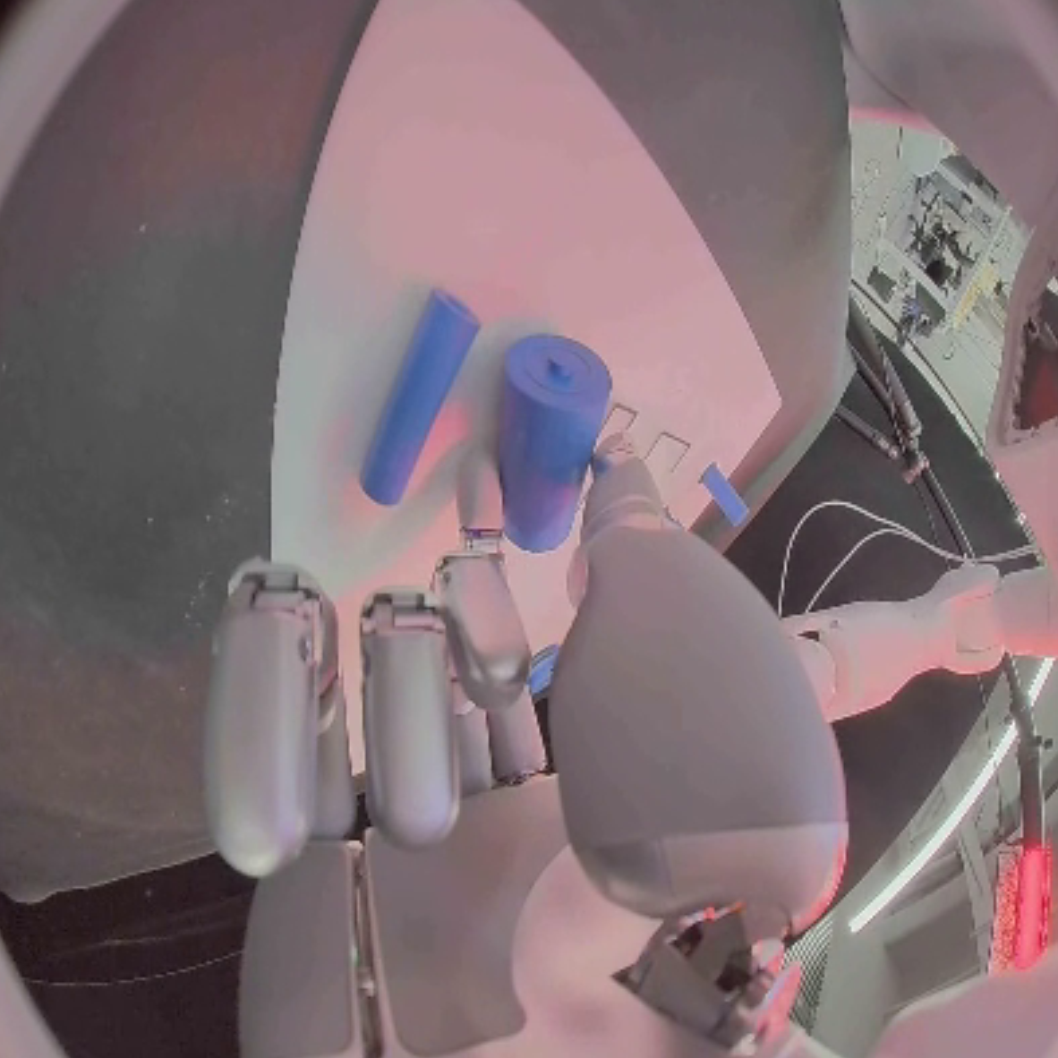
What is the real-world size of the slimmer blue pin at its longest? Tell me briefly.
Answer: Looks like 50mm.
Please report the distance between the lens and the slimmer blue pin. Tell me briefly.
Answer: About 86mm.
